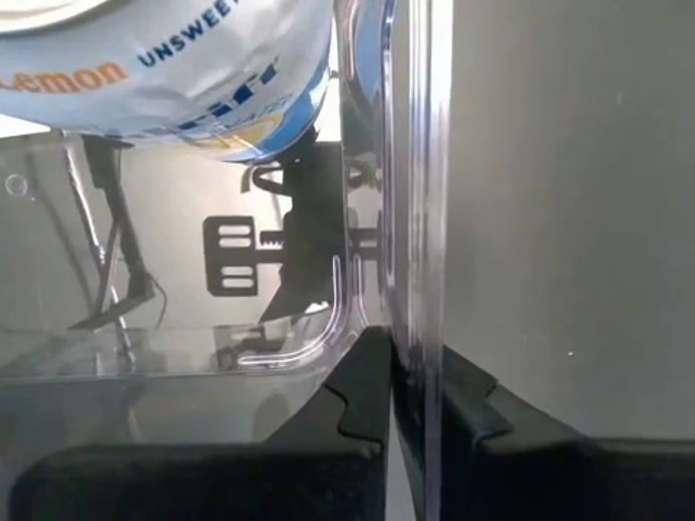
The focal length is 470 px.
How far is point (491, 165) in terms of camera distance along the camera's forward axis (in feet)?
0.58

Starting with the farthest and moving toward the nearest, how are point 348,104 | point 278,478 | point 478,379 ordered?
point 348,104
point 478,379
point 278,478

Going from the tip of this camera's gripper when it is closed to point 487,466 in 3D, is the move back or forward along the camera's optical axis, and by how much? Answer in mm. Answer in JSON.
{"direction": "back", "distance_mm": 58}

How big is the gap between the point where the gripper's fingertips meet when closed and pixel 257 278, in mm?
86

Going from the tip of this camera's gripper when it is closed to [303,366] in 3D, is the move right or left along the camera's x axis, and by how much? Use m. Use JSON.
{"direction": "left", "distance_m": 0.027}

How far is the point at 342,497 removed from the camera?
0.04 meters

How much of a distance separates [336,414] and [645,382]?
0.609ft

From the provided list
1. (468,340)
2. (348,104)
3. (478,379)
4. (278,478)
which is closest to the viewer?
(278,478)

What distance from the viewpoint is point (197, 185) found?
17.5 cm

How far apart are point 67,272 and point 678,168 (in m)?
0.24

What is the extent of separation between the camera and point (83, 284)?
18.1 centimetres

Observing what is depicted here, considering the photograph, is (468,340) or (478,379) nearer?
(478,379)

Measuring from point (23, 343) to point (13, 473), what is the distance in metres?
0.06

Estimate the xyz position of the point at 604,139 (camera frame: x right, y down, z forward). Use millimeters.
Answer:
(98, -46, 179)

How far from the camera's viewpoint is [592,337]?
0.631ft

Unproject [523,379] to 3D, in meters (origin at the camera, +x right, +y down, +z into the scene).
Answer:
(0.073, 0.049, 0.193)

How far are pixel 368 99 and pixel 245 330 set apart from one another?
0.326 ft

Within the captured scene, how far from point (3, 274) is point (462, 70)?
0.628 feet

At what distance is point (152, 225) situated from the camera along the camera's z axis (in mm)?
178

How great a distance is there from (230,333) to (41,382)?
8.0 centimetres

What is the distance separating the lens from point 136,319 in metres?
0.18

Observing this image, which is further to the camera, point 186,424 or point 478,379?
point 186,424

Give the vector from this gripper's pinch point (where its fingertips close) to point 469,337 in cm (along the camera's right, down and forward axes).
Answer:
(3.9, 1.2, 8.0)

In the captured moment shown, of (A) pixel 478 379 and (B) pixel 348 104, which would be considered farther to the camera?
(B) pixel 348 104

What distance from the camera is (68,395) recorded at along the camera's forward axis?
187mm

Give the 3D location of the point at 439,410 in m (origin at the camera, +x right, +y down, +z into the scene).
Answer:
(0.013, 0.022, 0.068)

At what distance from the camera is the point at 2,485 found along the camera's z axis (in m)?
0.19
